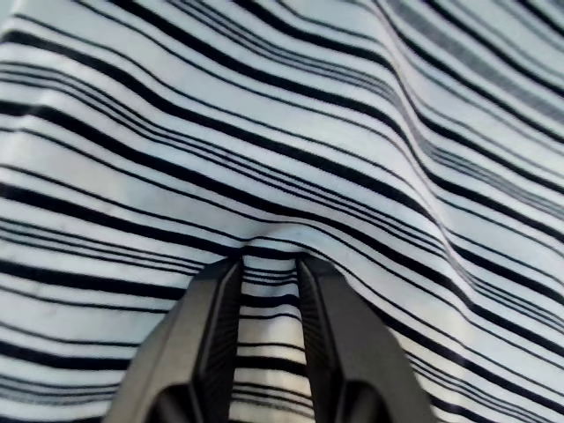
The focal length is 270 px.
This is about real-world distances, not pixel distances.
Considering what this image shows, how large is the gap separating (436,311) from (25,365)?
139 mm

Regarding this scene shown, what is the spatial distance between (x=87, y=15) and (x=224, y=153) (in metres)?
0.053

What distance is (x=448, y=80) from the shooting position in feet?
0.353

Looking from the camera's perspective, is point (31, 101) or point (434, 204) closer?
point (31, 101)

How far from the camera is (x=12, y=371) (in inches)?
2.87

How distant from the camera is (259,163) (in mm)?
94

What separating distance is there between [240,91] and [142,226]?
5.5 centimetres

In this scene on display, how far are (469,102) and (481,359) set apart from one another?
109 millimetres

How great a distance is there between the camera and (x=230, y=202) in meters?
0.094

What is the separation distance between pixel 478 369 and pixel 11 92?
0.634 feet

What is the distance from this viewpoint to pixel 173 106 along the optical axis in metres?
0.086

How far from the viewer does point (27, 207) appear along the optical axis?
7.4 centimetres

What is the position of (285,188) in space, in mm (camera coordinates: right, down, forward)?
(2, -15, 95)

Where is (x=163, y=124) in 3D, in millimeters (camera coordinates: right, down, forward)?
(-37, -34, 86)

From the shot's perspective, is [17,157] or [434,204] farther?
[434,204]

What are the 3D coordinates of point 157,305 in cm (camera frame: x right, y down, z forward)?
(-4.1, 2.5, 9.0)

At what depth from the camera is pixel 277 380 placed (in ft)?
0.322

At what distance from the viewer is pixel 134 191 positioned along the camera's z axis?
8.5 cm

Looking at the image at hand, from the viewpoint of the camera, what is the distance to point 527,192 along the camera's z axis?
0.380ft

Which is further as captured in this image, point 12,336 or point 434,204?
point 434,204

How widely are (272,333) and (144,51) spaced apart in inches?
3.92
